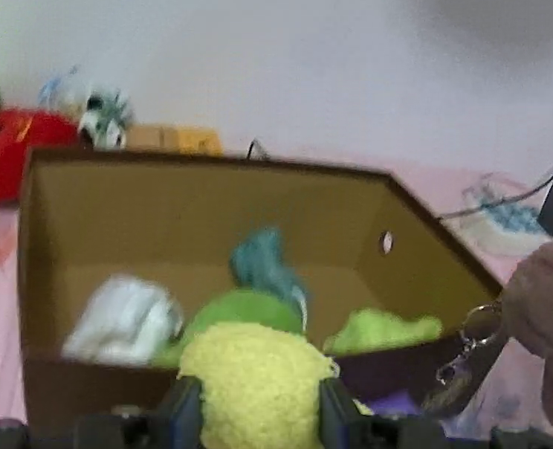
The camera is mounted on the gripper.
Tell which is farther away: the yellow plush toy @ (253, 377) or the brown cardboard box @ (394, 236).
The brown cardboard box
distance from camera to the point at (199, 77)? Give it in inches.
27.0 in
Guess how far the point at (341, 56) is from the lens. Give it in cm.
71.9 cm
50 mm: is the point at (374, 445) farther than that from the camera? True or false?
True
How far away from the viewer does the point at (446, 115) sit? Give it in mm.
814 mm
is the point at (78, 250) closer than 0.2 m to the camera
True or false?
False
